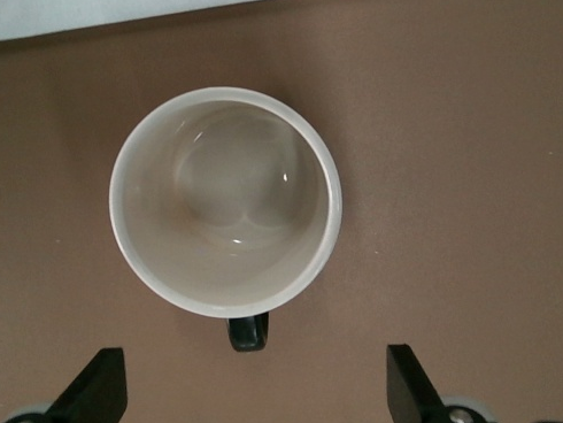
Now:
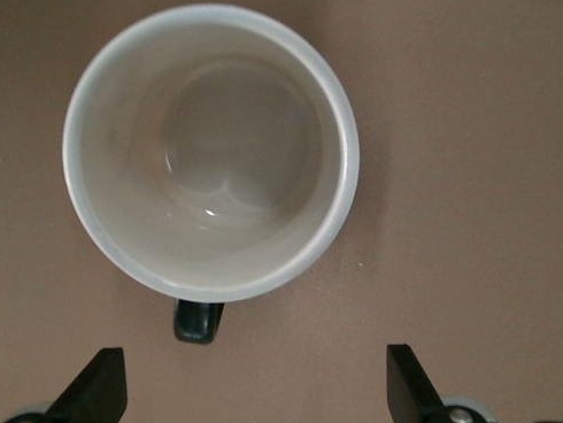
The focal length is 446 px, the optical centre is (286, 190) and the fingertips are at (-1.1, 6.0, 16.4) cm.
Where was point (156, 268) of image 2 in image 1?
[204, 298]
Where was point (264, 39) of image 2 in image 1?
[241, 102]
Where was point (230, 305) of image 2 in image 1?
[273, 312]
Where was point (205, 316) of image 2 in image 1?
[253, 327]
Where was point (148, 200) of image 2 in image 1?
[185, 244]
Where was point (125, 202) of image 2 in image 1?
[168, 252]
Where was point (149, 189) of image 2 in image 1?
[184, 234]
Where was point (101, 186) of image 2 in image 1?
[146, 244]
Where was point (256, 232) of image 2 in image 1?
[279, 248]
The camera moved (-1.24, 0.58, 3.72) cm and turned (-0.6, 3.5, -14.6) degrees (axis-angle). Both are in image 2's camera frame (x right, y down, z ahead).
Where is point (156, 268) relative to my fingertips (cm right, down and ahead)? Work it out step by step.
In image 1: (204, 298)
Lens distortion: small
Corrected for the turn = (204, 298) rotated by (0.6, -3.5, 14.6) degrees = (152, 267)
Shift in x = 152 − 156 = -4 px, too small to triangulate
Depth by eye ≈ 14.9 cm
Right of the camera = (x − centre x) × depth ÷ focal length = (156 − 286) × 14.9 ÷ 446 = -4.3 cm
Down from the camera = (y − centre y) × depth ÷ focal length = (268 − 190) × 14.9 ÷ 446 = 2.6 cm
From the fingertips = (right, down, depth) − fingertips = (-4.3, 2.6, 14.9) − (-1.1, 6.0, 16.4) = (-3.2, -3.4, -1.5) cm
Between the fingers? no
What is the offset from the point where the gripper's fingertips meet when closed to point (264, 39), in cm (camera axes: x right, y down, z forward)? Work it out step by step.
In image 1: (241, 102)
Lens distortion: small
Corrected for the turn = (241, 102) rotated by (0.6, -3.5, 14.6) degrees = (238, 85)
Shift in y = 85 − 39 = 46 px
Pixels from centre = 85 − 190 = -105 px
Depth = (focal length × move down − pixels from centre × move ahead) ÷ shift = (446 × 0.58 − (-105) × 3.72) ÷ 46 = (258.68 − (-390.6)) ÷ 46 = 649.28 ÷ 46 = 14.1 cm
Right of the camera = (x − centre x) × depth ÷ focal length = (264 − 286) × 14.1 ÷ 446 = -0.7 cm
Down from the camera = (y − centre y) × depth ÷ focal length = (39 − 190) × 14.1 ÷ 446 = -4.8 cm
From the fingertips = (right, down, depth) − fingertips = (-0.7, -4.8, 14.1) − (-1.1, 6.0, 16.4) = (0.4, -10.8, -2.3) cm
Between the fingers? no
